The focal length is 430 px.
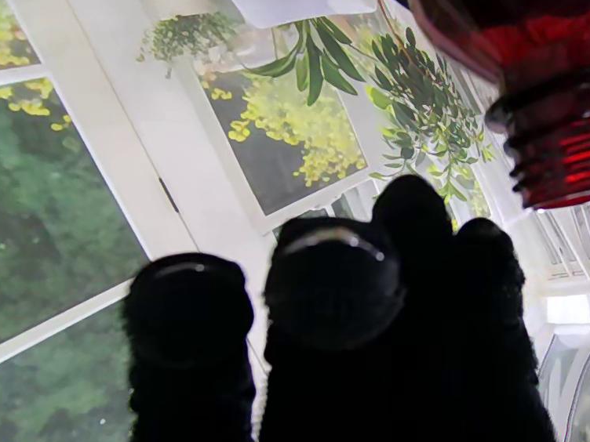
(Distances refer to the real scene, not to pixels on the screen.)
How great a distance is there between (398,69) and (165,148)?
45.5 cm

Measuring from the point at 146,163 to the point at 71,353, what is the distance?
7.35 inches

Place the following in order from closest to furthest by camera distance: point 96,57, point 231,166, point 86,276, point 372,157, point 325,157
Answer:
point 86,276 → point 96,57 → point 231,166 → point 325,157 → point 372,157

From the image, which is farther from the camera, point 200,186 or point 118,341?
point 200,186

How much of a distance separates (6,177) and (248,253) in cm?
22.9

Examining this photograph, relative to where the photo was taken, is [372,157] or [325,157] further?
[372,157]

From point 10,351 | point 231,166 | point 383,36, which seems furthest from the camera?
point 383,36

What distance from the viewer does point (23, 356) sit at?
1.282 feet

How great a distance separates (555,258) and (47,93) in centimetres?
105.3

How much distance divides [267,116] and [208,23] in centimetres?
12.2

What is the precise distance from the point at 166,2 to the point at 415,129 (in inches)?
16.64

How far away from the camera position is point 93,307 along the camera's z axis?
0.423 metres

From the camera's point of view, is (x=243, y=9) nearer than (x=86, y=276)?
No

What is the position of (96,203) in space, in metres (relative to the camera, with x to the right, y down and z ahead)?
(-0.180, -0.016, 0.439)

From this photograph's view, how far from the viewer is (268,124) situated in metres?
0.558

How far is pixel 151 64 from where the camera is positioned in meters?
0.484

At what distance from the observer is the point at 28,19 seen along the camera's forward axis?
1.422 ft

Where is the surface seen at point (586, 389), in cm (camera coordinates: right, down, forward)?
(70.5, 41.5, 92.8)

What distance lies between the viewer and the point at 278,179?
0.557 m

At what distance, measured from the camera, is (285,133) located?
0.573 meters

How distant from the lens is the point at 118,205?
0.450 meters

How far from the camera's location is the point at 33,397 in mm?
390

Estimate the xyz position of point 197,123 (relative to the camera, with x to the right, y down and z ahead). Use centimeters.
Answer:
(-10.4, -10.8, 50.4)
